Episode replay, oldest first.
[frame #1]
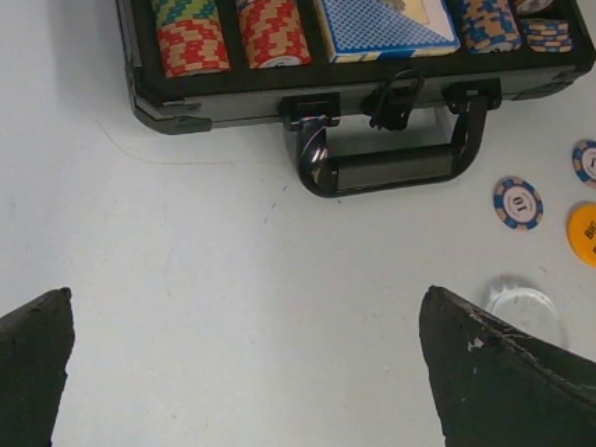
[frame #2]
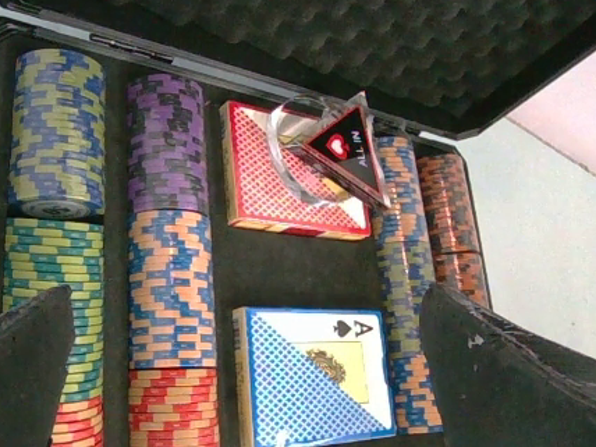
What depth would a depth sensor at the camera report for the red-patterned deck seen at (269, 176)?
30.9 cm

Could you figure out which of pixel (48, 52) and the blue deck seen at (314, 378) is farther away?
the blue deck seen at (314, 378)

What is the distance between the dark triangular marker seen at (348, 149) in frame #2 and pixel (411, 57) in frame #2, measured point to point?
8.9 cm

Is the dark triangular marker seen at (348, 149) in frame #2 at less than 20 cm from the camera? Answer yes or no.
no

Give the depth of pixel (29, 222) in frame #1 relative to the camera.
34.9 cm

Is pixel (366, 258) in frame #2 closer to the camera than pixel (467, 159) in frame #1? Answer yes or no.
yes

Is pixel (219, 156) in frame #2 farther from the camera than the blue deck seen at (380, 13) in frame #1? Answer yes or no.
no

